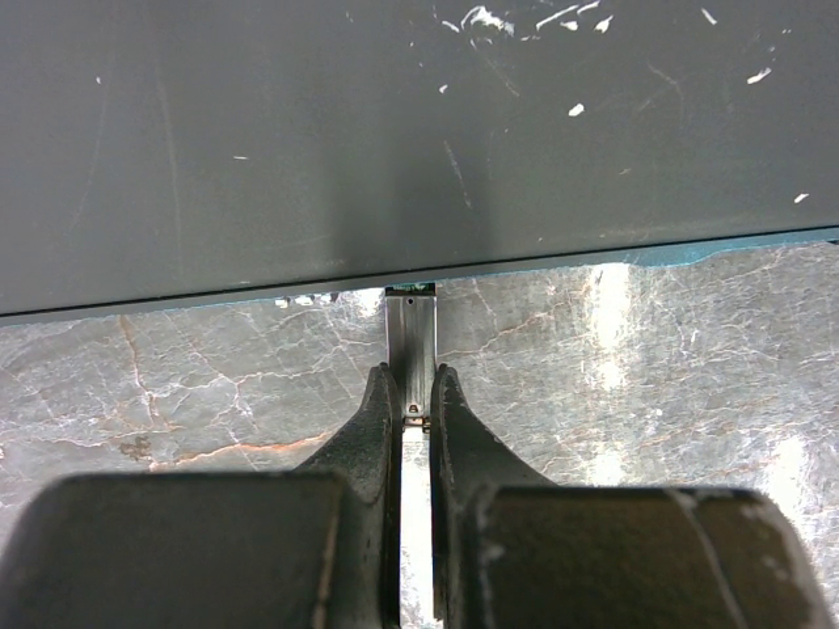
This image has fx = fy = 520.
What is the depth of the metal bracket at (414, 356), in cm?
15.5
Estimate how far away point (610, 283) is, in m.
0.150
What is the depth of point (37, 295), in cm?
11.3
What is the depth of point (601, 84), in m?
0.090
